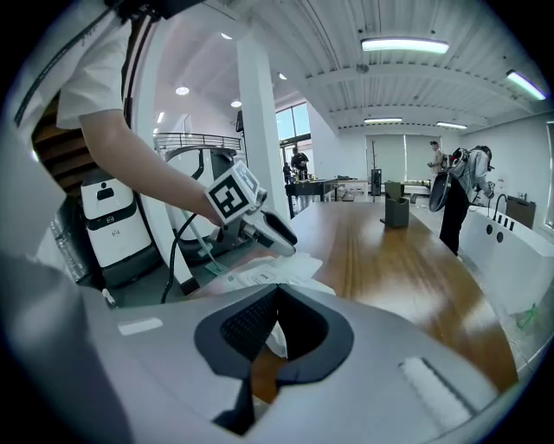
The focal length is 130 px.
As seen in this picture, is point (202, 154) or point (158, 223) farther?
point (202, 154)

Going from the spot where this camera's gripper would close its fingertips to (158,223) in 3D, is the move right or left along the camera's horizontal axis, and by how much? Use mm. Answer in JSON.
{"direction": "left", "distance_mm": 696}

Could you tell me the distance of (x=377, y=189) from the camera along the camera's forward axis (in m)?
4.012

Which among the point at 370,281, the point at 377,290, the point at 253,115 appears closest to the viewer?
the point at 377,290

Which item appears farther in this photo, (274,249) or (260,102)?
(260,102)

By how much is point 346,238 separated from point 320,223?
16.1cm

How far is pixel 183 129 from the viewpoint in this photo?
178.20 inches

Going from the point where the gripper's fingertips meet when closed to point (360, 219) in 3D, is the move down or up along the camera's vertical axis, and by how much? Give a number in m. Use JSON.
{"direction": "up", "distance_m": 0.053}

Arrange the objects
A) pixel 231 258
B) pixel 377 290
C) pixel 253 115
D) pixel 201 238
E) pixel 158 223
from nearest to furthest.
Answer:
pixel 377 290, pixel 158 223, pixel 201 238, pixel 253 115, pixel 231 258

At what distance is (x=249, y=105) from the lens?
0.911 metres

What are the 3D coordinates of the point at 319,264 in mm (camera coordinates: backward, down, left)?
(-291, 104, -96)

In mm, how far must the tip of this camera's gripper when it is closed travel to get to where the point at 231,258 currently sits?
1204

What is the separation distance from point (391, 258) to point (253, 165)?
3.756ft

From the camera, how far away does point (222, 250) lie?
1196 mm

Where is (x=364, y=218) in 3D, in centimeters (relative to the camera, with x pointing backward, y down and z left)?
(-52.6, -0.8, -38.5)

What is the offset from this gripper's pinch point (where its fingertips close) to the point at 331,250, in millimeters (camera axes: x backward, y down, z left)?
(-234, 31, -150)

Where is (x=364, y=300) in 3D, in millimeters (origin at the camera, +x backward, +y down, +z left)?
(-178, 138, -146)

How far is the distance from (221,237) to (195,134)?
7.206 metres

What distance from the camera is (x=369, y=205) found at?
0.697m

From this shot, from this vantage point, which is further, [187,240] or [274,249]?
[187,240]

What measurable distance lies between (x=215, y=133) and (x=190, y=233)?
6963 millimetres

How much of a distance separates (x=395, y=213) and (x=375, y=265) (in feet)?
0.913

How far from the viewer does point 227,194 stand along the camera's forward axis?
0.184 meters

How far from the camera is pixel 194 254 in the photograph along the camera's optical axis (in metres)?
0.984

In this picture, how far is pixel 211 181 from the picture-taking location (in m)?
1.063

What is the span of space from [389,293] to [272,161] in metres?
1.099

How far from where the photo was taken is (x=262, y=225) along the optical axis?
0.221 m
